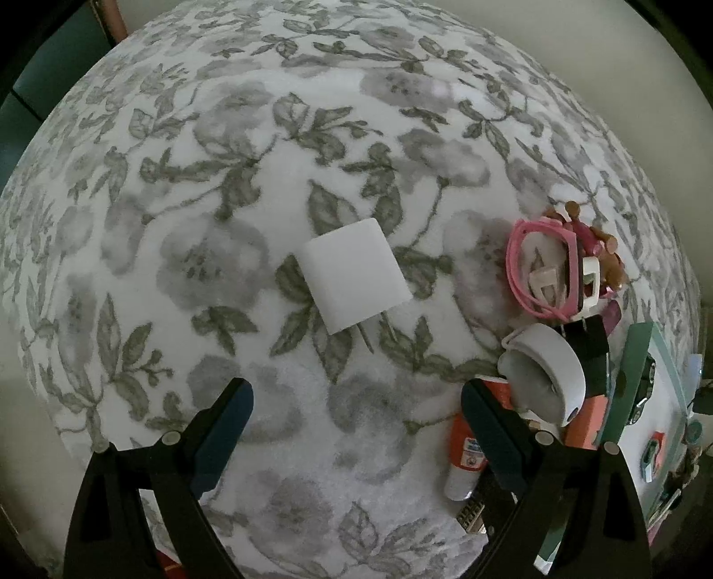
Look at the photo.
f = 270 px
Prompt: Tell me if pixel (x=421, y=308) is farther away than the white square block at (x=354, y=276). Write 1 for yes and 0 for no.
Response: 1

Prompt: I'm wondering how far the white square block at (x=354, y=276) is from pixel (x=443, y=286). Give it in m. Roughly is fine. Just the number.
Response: 0.06

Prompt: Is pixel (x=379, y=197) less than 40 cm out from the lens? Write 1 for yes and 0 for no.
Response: 1

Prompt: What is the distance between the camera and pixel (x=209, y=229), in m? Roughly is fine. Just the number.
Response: 0.14

